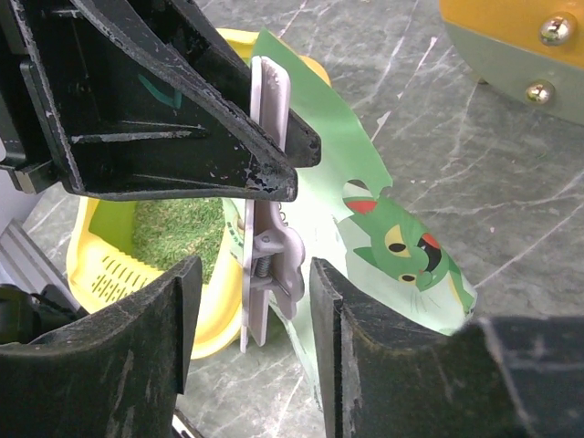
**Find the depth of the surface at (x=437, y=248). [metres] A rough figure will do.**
I'd say 0.31 metres.

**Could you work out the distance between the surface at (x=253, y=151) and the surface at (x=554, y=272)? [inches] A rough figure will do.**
Straight line: 14 inches.

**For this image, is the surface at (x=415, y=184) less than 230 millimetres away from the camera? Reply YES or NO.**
NO

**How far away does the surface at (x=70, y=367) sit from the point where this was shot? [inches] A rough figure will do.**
Looks like 2 inches.

